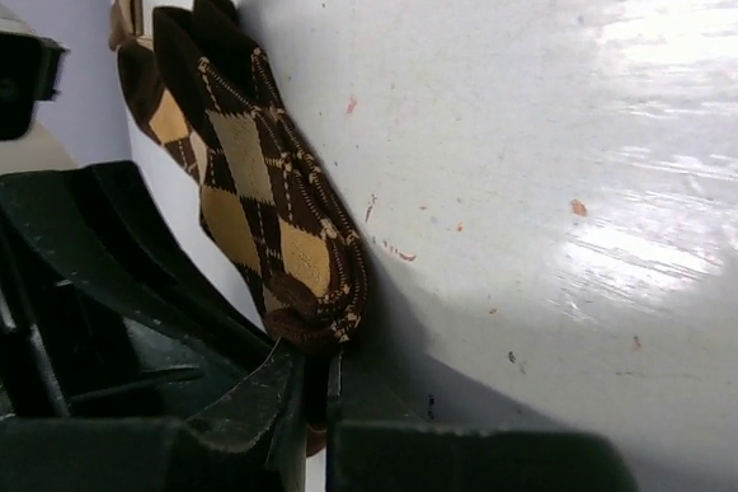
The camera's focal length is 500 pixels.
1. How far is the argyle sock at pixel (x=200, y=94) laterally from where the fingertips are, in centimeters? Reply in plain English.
I need to move sideways to line up with the argyle sock at pixel (x=200, y=94), and the move is 4.8 cm left.
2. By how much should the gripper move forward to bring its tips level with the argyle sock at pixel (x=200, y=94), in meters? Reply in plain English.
The gripper's remaining advance to be level with the argyle sock at pixel (x=200, y=94) is 0.087 m.
